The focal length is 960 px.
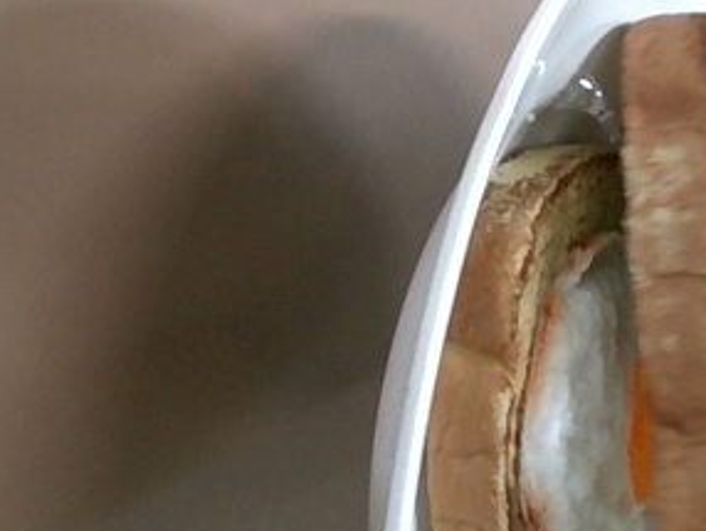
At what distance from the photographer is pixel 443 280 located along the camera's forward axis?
5.59 inches

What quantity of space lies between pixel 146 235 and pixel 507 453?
3.20 inches

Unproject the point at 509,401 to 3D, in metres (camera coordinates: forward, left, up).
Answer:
(0.171, -0.029, -0.025)

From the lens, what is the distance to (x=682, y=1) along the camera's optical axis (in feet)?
0.73

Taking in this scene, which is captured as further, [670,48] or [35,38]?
[670,48]

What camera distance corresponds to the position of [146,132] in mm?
188

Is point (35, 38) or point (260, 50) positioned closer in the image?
point (35, 38)

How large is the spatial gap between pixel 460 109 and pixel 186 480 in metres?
0.15

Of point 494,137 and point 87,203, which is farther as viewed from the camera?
point 87,203

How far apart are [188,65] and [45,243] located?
4.8 cm

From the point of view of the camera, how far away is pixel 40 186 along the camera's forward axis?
16.9cm

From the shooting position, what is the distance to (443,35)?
28.5 centimetres

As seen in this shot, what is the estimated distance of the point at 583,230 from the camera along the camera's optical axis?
0.647 ft

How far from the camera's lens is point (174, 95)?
0.634ft

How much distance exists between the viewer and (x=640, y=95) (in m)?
0.19

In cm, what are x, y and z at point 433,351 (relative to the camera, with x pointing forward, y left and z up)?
(14.0, -1.2, -1.3)

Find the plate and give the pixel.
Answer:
(583,1)

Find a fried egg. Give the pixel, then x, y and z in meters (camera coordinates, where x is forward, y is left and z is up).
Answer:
(583,426), at (0.189, -0.047, -0.032)

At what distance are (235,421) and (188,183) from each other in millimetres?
57
